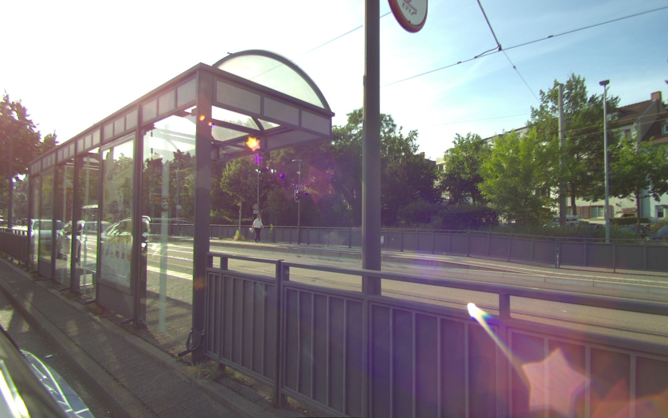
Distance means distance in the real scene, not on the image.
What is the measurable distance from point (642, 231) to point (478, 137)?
611 inches

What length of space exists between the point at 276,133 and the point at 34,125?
605 inches

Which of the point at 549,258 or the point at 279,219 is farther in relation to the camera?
the point at 279,219

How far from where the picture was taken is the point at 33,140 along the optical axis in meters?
14.0

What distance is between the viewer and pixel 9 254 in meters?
10.4

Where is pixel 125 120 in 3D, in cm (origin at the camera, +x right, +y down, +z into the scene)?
(-247, -103, 423)

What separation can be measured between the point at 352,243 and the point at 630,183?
16434 millimetres

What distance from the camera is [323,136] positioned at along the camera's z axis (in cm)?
446

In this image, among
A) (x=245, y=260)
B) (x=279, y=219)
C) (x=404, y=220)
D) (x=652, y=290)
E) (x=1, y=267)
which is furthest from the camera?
(x=279, y=219)

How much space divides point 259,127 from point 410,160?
29.5 metres

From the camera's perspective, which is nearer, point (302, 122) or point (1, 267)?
point (302, 122)

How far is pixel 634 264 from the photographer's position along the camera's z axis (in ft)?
32.9

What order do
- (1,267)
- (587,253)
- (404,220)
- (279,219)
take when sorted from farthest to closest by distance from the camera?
(279,219) > (404,220) > (587,253) > (1,267)

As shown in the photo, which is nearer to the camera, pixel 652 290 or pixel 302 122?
pixel 302 122

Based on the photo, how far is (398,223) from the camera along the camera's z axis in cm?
2884

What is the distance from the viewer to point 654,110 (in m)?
40.9

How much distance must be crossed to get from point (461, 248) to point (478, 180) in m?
17.7

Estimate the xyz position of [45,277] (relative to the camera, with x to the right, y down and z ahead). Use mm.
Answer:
(-5611, 1330, 6879)

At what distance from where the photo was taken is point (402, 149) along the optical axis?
39675 mm

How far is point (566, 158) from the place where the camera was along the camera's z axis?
76.7ft

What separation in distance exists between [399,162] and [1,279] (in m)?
30.9

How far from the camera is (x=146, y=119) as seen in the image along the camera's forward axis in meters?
3.79

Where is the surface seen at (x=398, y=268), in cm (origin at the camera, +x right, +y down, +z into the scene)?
(230, 196, 1151)
